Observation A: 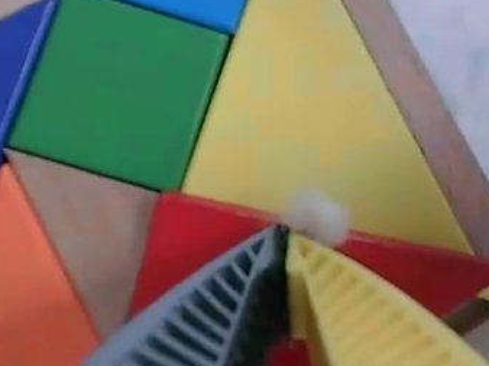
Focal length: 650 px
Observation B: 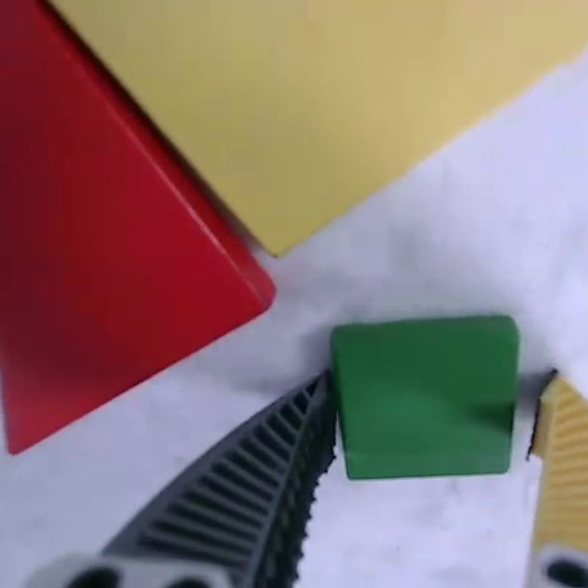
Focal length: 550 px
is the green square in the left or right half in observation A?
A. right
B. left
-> B.
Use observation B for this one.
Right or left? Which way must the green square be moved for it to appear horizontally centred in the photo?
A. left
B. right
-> A.
